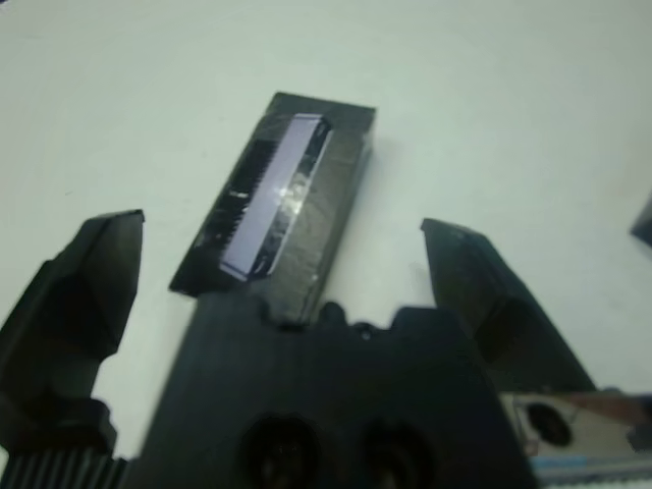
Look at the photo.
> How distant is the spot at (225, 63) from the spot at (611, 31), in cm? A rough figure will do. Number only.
27
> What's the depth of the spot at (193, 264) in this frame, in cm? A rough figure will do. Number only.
12
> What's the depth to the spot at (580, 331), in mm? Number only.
120
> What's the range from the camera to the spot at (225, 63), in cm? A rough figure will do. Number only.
21
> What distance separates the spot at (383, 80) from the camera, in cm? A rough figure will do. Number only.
19
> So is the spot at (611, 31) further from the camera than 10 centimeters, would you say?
yep
